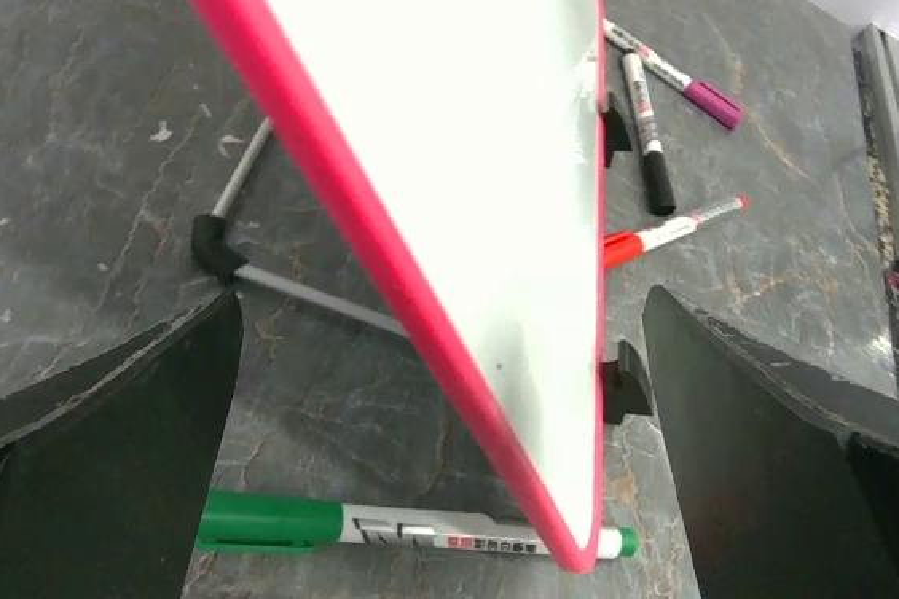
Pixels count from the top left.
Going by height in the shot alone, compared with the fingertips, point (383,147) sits higher.
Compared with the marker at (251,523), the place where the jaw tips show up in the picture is higher.
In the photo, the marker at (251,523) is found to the left of the gripper.
